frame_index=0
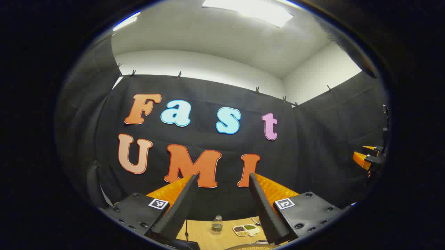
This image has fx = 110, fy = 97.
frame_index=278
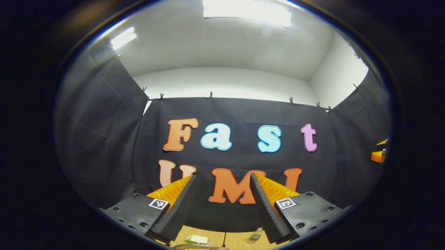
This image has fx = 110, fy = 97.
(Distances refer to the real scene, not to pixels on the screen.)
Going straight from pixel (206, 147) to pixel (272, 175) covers 480 mm.
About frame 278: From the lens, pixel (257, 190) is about 96 mm away.
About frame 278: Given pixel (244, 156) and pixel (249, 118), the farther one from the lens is pixel (249, 118).
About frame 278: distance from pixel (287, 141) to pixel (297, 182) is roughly 321 mm
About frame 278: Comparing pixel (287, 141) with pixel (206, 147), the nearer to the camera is pixel (287, 141).
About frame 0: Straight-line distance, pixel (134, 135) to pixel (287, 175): 1086 mm.
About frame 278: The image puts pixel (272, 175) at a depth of 557 mm.
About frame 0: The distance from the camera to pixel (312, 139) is 665 mm.
